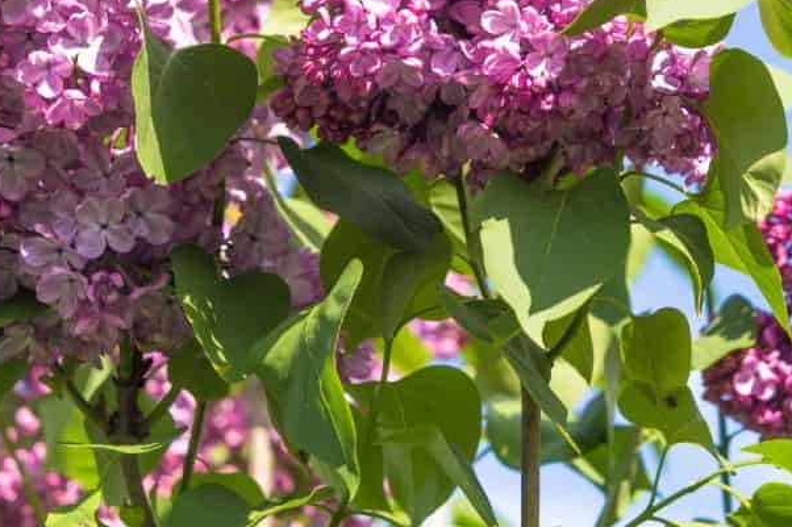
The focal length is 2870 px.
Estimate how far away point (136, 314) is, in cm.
91.1
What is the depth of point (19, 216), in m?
0.91
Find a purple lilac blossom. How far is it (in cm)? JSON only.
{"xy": [67, 90], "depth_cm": 88.5}
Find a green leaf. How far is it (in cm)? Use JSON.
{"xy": [313, 385], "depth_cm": 83.0}
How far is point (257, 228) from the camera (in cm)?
94.1
